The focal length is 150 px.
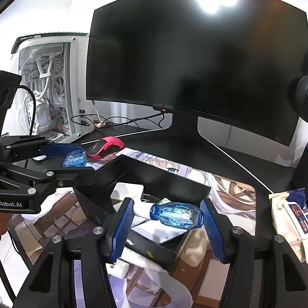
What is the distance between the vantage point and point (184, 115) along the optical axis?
0.476m

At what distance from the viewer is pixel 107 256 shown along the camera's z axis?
6.1cm

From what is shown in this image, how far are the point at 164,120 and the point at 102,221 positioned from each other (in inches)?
17.80

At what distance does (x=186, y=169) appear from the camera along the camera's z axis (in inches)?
14.34

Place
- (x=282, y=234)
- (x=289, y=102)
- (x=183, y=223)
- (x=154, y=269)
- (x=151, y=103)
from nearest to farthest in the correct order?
(x=183, y=223) → (x=154, y=269) → (x=282, y=234) → (x=289, y=102) → (x=151, y=103)

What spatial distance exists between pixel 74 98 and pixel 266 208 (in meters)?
0.647

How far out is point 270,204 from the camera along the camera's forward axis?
24.3 centimetres

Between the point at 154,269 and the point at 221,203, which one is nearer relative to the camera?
the point at 154,269

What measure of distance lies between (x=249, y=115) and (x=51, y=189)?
0.335 metres

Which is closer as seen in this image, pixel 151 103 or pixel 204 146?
pixel 151 103

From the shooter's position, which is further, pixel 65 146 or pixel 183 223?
pixel 65 146

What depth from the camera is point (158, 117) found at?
56.6cm

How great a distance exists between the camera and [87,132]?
555mm

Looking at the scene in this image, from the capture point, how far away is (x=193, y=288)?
128 millimetres

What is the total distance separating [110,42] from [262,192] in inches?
22.39

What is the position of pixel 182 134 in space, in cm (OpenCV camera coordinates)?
(9.8, -6.9, 50.9)

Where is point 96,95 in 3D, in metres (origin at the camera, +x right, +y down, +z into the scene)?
(-0.188, -0.191, 0.435)

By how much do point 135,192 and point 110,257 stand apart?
19.7 cm

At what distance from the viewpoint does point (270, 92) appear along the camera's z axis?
8.24 inches

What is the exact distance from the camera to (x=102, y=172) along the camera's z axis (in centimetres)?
24.5

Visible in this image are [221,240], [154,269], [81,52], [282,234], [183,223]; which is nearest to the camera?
[221,240]

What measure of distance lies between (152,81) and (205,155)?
0.836ft

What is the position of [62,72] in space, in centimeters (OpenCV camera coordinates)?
(-32.7, -29.0, 39.6)
